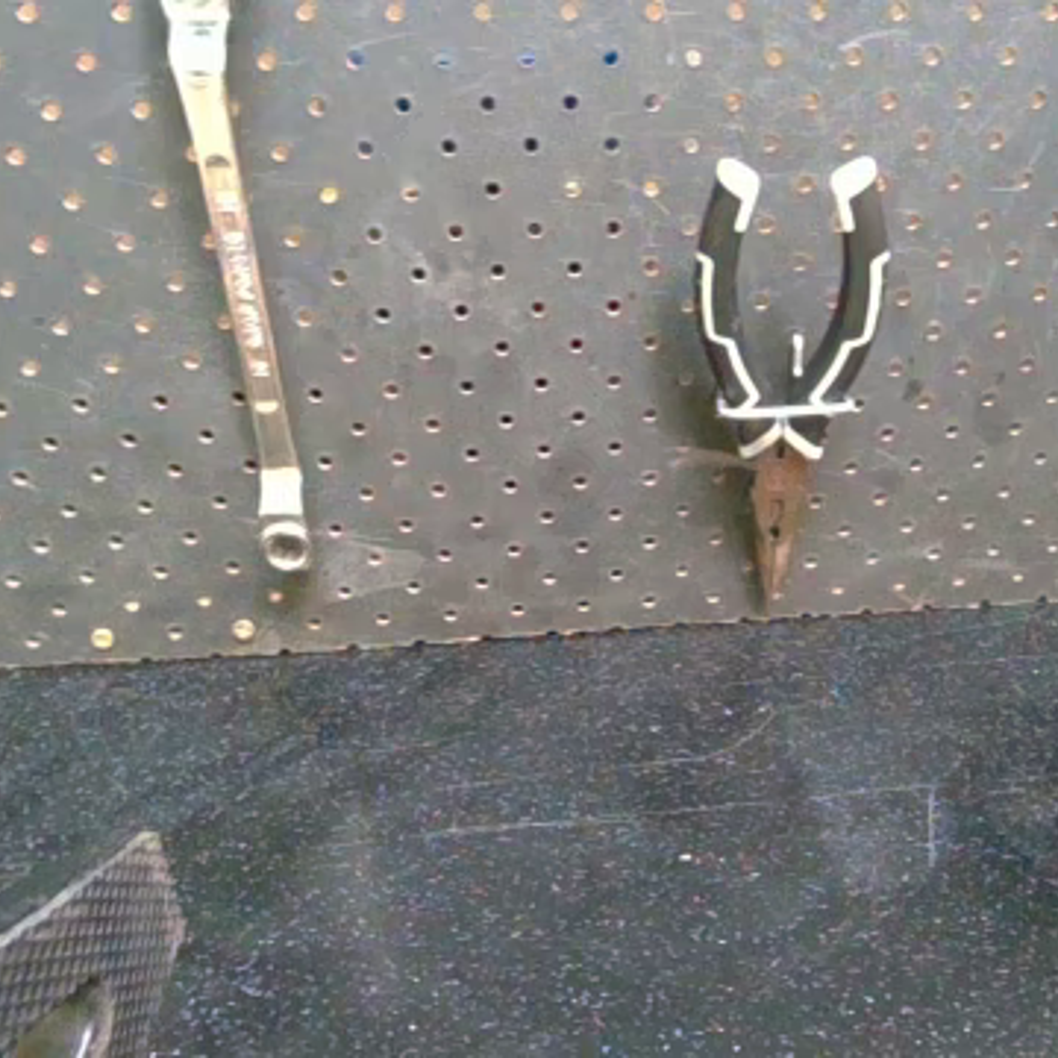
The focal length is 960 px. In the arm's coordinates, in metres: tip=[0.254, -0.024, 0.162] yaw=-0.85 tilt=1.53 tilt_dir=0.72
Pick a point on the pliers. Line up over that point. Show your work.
Pliers: at (777, 424)
Spot straight below the gripper: below the image
Error right in the image ≈ 0.044 m
Error up in the image ≈ 0.235 m
Image right, in the arm's axes = (cos(yaw), sin(yaw)) = (cos(-0.85), sin(-0.85)) = (0.660, -0.751)
Image up, in the arm's axes = (-sin(yaw), cos(yaw)) = (0.751, 0.660)
Move = error right * image right + error up * image up = 0.044 * (0.660, -0.751) + 0.235 * (0.751, 0.660) = (0.206, 0.122) m
New position = tip + move = (0.254, -0.024) + (0.206, 0.122) = (0.460, 0.098) m
Distance to move = sqrt(0.206^2 + 0.122^2) = 0.239 m
Already lined up (within 0.02 m)? 0.239 >= 0.02, so no
